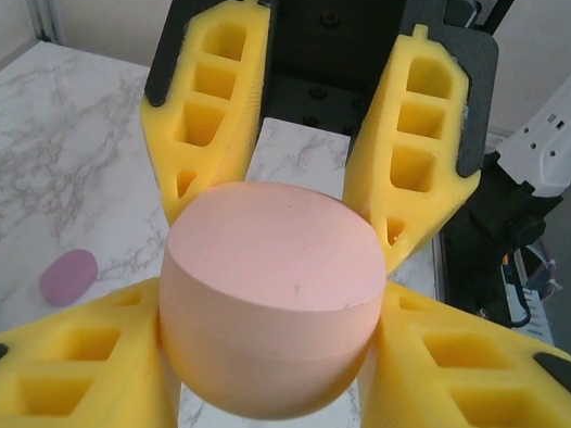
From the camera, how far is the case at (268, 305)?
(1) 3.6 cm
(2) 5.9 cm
(2)
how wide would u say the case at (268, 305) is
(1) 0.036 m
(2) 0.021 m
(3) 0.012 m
(1)
